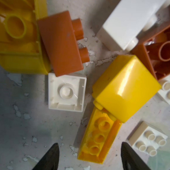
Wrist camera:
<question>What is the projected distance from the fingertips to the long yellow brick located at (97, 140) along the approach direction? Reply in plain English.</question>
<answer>Along where the gripper points, the separation between its tips and the long yellow brick located at (97, 140) is 1.1 centimetres.</answer>
